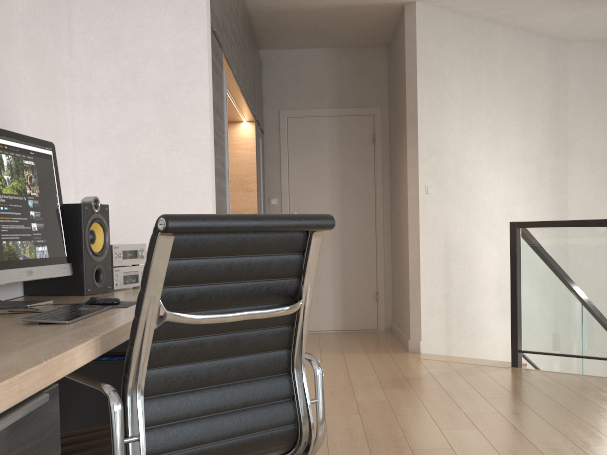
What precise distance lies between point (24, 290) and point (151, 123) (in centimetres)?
106

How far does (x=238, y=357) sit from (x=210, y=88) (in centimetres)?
224

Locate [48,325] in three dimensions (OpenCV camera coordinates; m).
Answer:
(-0.59, 0.23, 2.04)

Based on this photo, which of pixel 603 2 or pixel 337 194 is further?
pixel 337 194

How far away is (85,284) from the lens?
3079mm

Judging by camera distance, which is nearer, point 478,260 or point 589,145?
point 478,260

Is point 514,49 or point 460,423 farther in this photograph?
point 514,49

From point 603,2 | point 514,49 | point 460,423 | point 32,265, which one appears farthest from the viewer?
point 514,49

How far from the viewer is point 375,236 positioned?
27.7ft

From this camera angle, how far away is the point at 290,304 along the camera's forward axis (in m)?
2.00

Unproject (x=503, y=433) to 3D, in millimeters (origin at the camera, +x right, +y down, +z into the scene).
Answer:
(931, 959, 4080)

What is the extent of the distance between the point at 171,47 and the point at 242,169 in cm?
337

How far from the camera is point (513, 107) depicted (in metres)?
7.81

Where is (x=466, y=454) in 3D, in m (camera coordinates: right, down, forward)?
(0.69, 0.96, 3.71)

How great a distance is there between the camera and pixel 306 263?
77.7 inches

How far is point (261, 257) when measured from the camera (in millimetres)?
1892

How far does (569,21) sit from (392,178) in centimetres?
201

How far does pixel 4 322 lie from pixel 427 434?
8.06 feet

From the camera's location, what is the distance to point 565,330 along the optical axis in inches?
228

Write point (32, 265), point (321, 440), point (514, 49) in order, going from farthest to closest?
point (514, 49), point (32, 265), point (321, 440)

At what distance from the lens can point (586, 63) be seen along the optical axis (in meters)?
8.45

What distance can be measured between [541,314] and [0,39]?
4.09 meters

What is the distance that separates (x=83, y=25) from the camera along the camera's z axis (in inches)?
153
